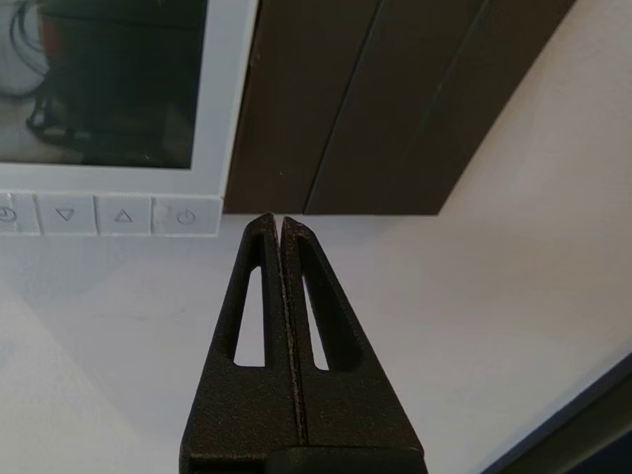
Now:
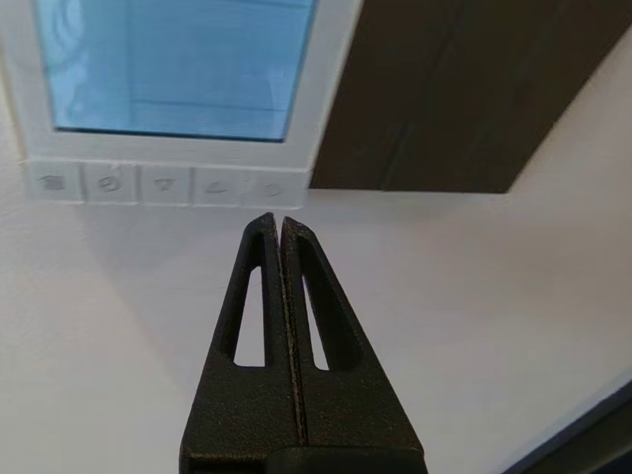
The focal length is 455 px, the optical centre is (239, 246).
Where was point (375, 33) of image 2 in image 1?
[278, 55]
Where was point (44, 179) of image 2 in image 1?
out of view
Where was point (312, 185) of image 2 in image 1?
[226, 212]
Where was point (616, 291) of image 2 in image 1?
[557, 306]
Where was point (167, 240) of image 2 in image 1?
[86, 268]
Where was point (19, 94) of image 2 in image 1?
out of view
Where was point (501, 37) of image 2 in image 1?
[411, 59]
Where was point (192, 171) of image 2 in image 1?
[94, 199]
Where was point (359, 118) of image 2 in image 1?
[272, 143]
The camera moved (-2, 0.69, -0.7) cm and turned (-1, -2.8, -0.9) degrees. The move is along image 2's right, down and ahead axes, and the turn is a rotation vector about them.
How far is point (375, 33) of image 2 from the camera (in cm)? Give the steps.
In image 1: (278, 55)
Lens distortion: small
Corrected for the turn = (278, 55) rotated by (1, 2.8, 0.9) degrees = (304, 45)
Shift in x = 304 - 375 = -71 px
Pixels from centre = 304 - 239 = 65 px
Depth = (focal length * move right - pixels from centre * move ahead) / shift = (455 * (-2) - 65 * (-0.7)) / (-71) = (-910 - (-45.5)) / (-71) = -864.5 / (-71) = 12.2 cm
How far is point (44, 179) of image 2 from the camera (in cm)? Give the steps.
In image 1: out of view, so can't triangulate
Estimated depth: about 13.2 cm
